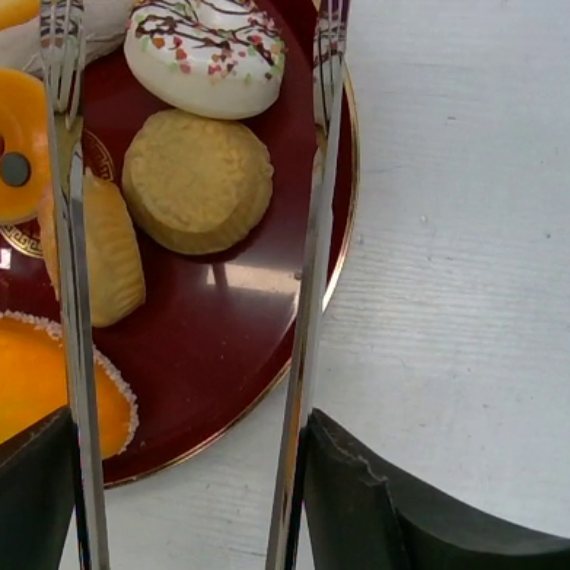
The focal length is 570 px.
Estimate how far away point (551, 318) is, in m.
0.255
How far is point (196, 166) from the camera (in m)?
0.240
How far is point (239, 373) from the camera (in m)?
0.277
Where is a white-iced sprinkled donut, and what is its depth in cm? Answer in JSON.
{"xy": [209, 57], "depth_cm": 21.7}
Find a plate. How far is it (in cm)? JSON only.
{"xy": [203, 350], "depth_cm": 28.0}
